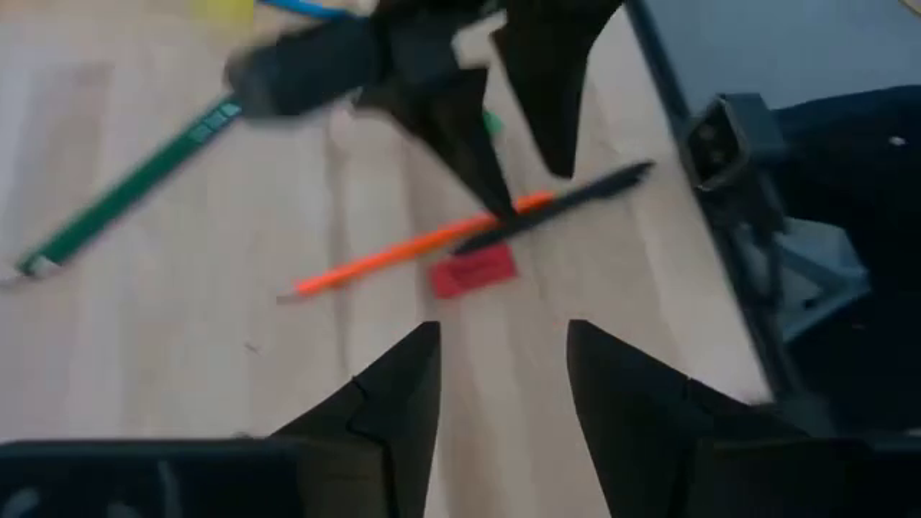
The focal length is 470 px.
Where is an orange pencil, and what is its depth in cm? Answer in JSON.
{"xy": [420, 245], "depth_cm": 27.4}
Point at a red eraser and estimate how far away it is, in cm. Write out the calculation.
Location: (471, 271)
Edge pixels: (432, 283), (512, 257)
Size in pixels = sqrt((512 - 432)**2 + (283 - 257)**2) = 84 px
Real size ~ 4.8 cm
Distance = focal length * real size / size in pixels = 470 * 4.8 / 84 = 26.9 cm
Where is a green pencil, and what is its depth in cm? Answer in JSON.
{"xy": [46, 258], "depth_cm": 25.9}
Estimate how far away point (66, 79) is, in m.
0.307
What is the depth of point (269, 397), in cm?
24.1
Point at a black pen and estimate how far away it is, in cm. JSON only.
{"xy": [615, 182], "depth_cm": 29.2}
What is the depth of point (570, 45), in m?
0.183
